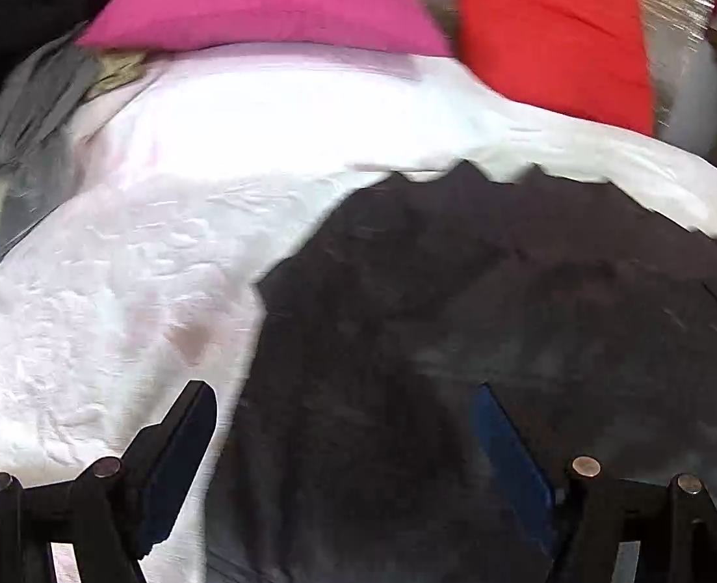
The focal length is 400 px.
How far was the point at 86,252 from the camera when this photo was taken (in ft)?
0.96

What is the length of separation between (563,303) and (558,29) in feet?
1.96

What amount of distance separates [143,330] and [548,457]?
25.0 centimetres

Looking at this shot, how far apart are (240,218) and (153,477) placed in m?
0.27

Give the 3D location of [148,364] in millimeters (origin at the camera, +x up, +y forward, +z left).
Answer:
(-47, 223, 132)

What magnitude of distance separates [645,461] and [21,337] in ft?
1.30

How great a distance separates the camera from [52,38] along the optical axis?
0.959 ft

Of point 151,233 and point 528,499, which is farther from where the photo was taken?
point 151,233

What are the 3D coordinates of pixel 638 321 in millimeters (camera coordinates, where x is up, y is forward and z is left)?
(-21, 214, -183)

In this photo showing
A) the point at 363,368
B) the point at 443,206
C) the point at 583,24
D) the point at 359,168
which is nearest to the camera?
the point at 363,368

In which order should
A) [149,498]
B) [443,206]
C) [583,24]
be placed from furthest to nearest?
1. [583,24]
2. [443,206]
3. [149,498]

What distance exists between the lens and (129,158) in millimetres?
396

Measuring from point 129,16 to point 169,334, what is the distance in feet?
1.22

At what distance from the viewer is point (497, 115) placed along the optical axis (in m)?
0.43

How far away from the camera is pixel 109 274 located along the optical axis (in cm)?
27.5

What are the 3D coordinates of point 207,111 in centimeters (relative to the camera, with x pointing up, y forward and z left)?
(20.0, 38.8, 16.7)

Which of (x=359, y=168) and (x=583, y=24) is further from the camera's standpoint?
(x=583, y=24)

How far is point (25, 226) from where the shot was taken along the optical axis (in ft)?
0.99

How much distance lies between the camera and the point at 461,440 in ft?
0.52

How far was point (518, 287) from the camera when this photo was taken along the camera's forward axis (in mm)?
229

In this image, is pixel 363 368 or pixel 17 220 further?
pixel 17 220

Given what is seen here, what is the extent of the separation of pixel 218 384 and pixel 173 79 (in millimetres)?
370

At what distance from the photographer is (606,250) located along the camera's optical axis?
26.2 centimetres
